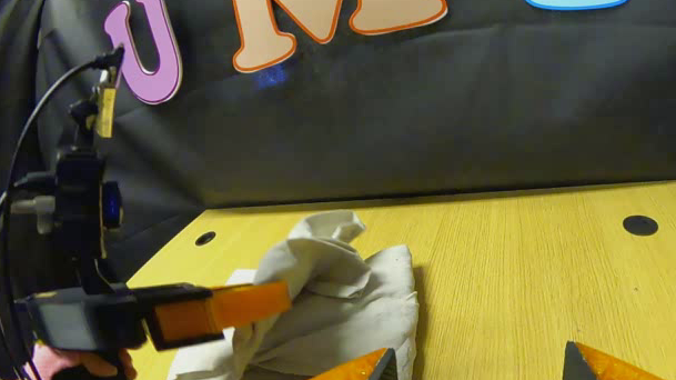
Let me know the depth of the spot at pixel <229, 86>. (in inches) Digits only.
26.5
Please compute the straight-line distance between the spot at pixel <240, 247> and the spot at pixel <209, 156>. (in inches) Digits only.
9.7
Between the spot at pixel <229, 86> and the spot at pixel <492, 227>, what's the distance, in inches? Digits only.
23.0
